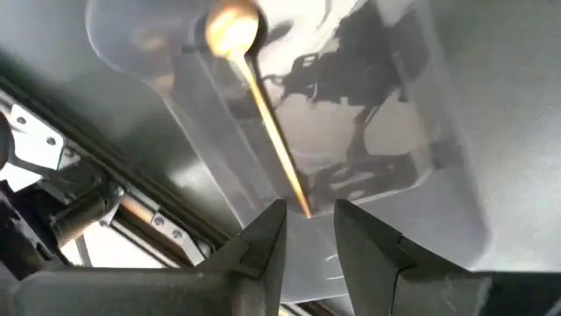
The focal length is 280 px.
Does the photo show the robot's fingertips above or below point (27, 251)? Above.
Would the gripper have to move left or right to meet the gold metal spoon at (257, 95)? Left.
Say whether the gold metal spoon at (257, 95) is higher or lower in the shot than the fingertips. Higher.
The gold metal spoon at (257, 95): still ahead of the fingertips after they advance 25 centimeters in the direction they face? No.
